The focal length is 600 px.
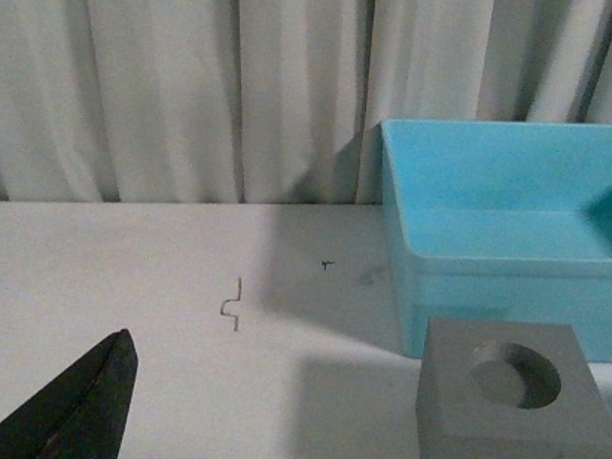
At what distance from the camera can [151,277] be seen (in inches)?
21.26

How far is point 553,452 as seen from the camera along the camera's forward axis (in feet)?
0.991

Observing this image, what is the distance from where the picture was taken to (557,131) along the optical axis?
1.930ft

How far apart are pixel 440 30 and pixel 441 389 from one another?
0.337 metres

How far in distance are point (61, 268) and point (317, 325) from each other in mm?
246

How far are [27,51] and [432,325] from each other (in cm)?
42.9

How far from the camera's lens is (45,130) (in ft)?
1.927

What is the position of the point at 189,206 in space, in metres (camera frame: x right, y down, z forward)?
(-0.125, -0.025, 0.643)

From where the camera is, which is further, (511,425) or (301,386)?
(301,386)

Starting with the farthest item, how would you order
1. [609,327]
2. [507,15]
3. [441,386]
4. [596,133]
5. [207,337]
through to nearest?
1. [596,133]
2. [507,15]
3. [207,337]
4. [609,327]
5. [441,386]

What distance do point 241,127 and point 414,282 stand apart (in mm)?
266

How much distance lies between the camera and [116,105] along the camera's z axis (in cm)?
57.2

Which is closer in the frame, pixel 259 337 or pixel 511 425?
pixel 511 425

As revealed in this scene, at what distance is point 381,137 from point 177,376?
0.295 m

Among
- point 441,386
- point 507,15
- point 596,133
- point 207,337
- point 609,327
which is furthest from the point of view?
point 596,133

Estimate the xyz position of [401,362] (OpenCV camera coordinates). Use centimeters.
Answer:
(7.2, 10.1, 45.4)

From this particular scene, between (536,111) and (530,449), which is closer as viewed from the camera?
(530,449)

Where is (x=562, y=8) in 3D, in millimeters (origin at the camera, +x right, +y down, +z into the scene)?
(234, -202, 532)

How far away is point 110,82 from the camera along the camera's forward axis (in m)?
0.557

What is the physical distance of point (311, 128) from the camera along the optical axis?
595 mm

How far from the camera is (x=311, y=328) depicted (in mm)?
485

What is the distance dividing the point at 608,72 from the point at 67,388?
2.007 feet

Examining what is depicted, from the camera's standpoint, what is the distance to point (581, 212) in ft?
2.080
